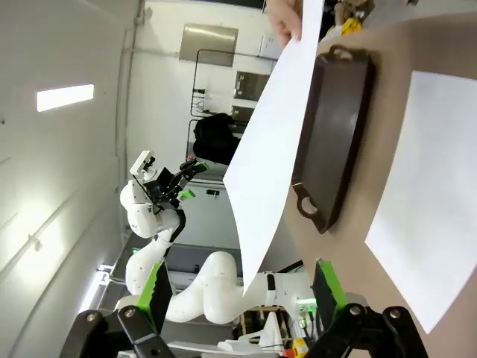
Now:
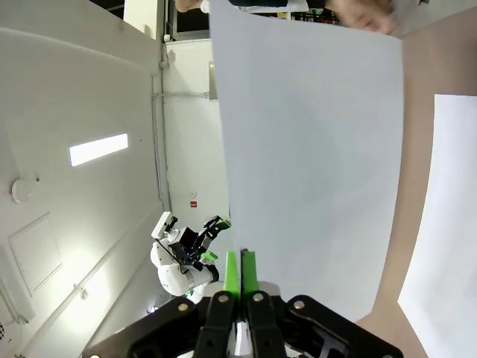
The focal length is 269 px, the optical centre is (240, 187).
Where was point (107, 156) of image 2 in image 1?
[72, 106]
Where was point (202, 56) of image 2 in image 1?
[178, 17]
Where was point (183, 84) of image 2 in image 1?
[155, 42]
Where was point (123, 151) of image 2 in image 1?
[88, 101]
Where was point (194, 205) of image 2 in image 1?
hidden
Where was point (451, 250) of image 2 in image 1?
[418, 190]
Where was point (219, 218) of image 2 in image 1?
[196, 161]
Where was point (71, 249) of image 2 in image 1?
[28, 198]
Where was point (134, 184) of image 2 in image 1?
[94, 137]
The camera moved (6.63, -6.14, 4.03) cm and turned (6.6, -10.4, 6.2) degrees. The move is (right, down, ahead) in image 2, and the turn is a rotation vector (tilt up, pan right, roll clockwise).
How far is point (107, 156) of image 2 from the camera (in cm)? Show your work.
In image 1: (72, 106)
Lens distortion: too large to triangulate
Estimated depth ≈ 275.1 cm
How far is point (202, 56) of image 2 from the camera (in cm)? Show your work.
In image 1: (178, 17)
Lens distortion: too large to triangulate
Estimated depth ≈ 385.9 cm
